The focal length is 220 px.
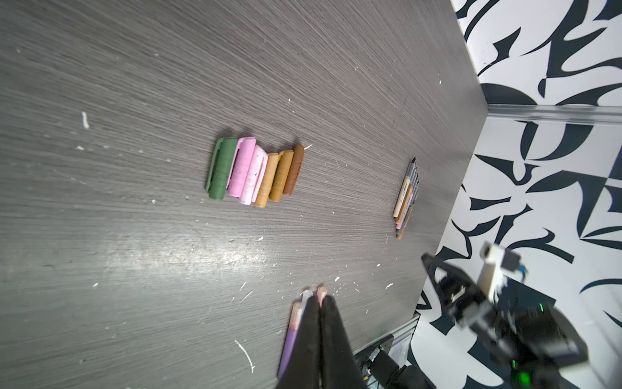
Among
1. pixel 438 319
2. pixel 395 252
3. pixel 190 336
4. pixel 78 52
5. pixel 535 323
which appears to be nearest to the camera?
pixel 78 52

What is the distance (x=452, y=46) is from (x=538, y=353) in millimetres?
525

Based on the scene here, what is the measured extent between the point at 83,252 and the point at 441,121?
605 millimetres

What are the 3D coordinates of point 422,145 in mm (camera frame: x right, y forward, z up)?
(231, 474, 84)

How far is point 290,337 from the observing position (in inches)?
13.09

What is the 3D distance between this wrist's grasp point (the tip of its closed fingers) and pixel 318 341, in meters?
0.03

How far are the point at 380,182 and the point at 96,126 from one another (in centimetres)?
37.0

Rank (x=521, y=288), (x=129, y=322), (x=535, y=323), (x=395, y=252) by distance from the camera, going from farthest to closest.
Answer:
(x=521, y=288)
(x=395, y=252)
(x=535, y=323)
(x=129, y=322)

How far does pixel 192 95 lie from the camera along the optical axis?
0.18 m

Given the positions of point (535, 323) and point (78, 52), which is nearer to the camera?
point (78, 52)

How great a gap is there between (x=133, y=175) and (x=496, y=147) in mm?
951

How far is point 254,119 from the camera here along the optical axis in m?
0.22

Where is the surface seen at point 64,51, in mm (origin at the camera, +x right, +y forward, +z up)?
(-155, 133, 78)

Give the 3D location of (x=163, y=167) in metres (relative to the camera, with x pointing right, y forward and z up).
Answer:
(-0.128, 0.181, 0.015)

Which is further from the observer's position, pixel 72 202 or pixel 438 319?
pixel 438 319

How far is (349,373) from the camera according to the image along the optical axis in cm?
5.7

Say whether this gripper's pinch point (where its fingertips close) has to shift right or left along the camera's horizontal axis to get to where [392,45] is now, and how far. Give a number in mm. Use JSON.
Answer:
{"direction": "right", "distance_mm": 114}

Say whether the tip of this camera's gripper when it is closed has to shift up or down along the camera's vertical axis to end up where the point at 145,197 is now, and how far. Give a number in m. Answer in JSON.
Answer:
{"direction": "up", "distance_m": 0.042}

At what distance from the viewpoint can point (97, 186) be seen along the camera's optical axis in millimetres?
158

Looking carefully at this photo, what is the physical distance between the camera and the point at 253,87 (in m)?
0.21

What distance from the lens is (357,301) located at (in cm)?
46.4

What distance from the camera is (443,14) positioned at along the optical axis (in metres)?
0.40

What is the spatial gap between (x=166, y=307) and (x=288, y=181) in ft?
0.55

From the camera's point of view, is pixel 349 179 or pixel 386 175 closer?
pixel 349 179

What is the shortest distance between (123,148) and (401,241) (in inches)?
21.04

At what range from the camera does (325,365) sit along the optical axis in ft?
0.20

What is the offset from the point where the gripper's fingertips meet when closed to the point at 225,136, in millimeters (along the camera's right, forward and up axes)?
(-86, 111, 95)
